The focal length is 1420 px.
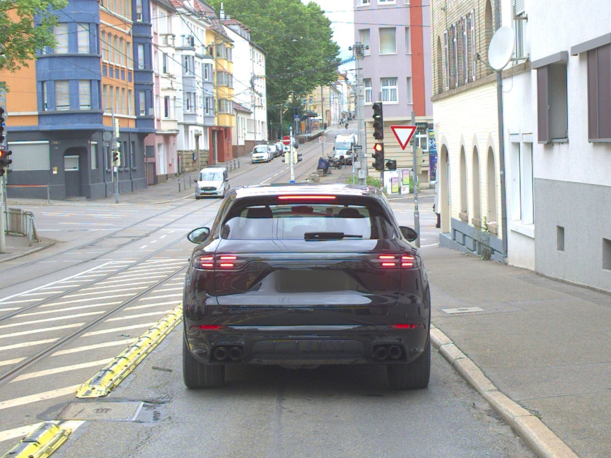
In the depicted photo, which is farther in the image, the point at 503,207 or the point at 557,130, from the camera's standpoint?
the point at 503,207

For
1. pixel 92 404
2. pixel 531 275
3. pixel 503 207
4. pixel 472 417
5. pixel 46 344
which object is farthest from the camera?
pixel 503 207

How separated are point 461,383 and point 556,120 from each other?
1070 centimetres

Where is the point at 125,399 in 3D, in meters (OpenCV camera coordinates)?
(-1.44, 1.36, 11.38)

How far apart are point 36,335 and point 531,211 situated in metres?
13.1

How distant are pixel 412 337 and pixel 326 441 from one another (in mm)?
1527

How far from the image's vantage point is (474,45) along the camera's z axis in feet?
120

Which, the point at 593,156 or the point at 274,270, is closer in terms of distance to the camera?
the point at 274,270

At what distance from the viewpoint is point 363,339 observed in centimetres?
1042

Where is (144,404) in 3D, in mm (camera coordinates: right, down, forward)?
(-1267, 1371, 11184)

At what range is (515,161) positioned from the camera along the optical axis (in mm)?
28884

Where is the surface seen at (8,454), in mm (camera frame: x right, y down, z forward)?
(-1868, 1412, 8932)

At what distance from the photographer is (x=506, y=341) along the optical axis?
15.0 meters

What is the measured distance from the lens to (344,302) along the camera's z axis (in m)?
10.6

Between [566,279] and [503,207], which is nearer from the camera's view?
[566,279]

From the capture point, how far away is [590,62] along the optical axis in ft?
66.6

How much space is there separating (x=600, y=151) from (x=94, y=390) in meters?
10.3

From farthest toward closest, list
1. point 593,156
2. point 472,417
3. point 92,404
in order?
point 593,156
point 92,404
point 472,417

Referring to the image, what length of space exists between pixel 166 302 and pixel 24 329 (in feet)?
15.6

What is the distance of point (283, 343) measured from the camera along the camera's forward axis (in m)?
10.4

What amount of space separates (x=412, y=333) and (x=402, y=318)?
13 cm

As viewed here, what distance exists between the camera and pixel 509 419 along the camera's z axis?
1000 centimetres

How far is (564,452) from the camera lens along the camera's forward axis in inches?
331
